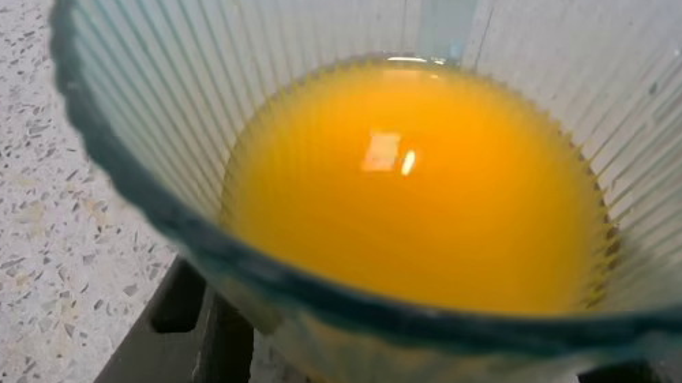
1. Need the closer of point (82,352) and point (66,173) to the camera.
point (82,352)
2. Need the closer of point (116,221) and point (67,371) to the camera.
point (67,371)
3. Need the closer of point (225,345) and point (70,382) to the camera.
point (225,345)
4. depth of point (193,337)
approx. 0.075 m
